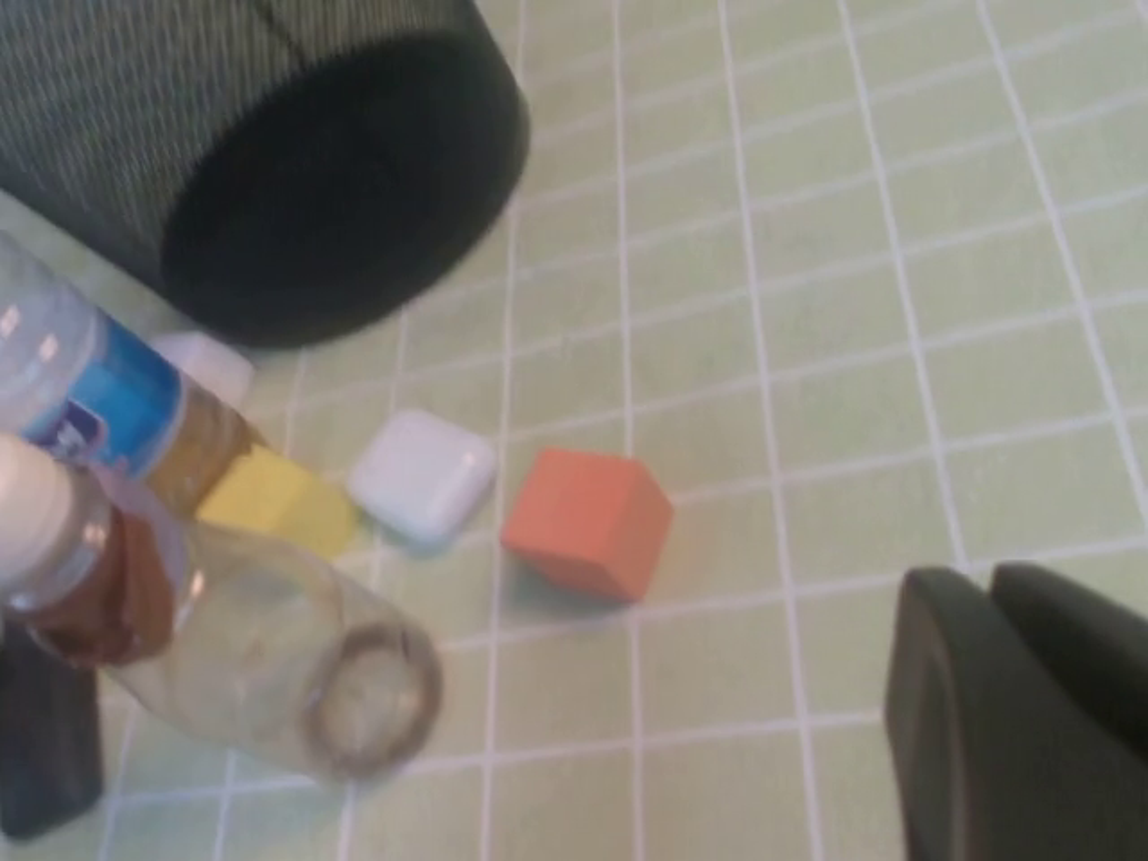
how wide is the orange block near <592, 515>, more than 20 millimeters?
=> Yes.
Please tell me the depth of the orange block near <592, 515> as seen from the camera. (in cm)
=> Approximately 30.8 centimeters.
